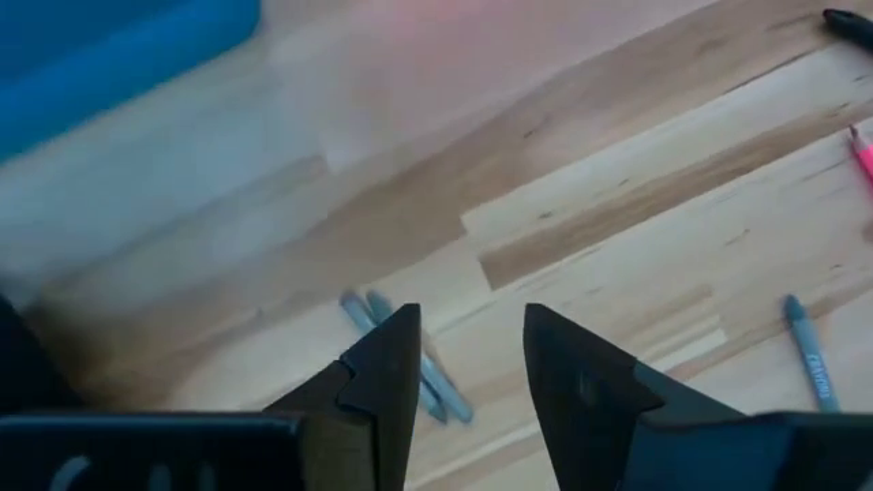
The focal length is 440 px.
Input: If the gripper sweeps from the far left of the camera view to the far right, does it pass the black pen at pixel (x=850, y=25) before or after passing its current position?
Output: after
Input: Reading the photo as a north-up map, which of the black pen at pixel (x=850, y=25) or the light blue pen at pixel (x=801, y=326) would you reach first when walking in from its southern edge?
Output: the light blue pen
